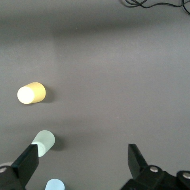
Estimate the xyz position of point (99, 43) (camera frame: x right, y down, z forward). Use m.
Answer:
(0.017, -0.184, 0.542)

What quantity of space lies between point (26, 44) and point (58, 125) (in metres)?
0.319

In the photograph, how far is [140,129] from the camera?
0.586 m

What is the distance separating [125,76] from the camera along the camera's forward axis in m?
0.558

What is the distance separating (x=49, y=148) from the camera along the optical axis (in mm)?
543

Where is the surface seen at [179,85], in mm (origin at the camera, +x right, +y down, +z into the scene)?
(307, -32, 563)

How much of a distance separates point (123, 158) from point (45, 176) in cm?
32.5

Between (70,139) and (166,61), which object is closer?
(166,61)

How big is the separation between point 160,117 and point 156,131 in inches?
2.22

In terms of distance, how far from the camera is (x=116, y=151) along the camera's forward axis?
59.8 centimetres

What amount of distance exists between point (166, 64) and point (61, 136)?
471mm

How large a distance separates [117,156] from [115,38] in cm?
44.6

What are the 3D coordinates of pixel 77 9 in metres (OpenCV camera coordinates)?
(-0.060, -0.294, 0.527)

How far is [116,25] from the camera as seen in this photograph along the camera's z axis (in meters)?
0.534

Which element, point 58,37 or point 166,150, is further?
point 166,150

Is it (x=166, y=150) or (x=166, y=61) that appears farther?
(x=166, y=150)

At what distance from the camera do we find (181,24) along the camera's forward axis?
0.535 meters

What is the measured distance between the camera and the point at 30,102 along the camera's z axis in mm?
492

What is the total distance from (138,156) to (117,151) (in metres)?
0.507

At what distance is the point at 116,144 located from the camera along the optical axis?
23.39 inches

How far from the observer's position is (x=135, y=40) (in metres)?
0.541
